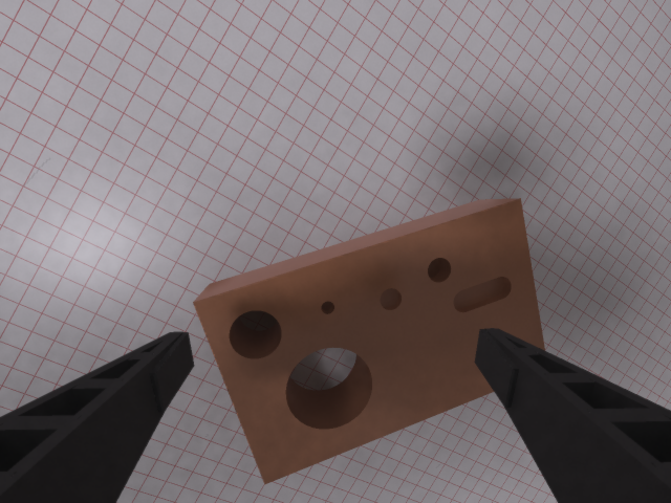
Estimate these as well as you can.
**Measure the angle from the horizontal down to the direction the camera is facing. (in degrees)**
77°.

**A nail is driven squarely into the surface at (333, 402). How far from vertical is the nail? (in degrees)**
90°.

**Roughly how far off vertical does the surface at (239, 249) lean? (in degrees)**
90°.

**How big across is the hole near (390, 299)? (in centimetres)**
0.9 cm.

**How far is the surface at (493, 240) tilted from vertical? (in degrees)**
90°.

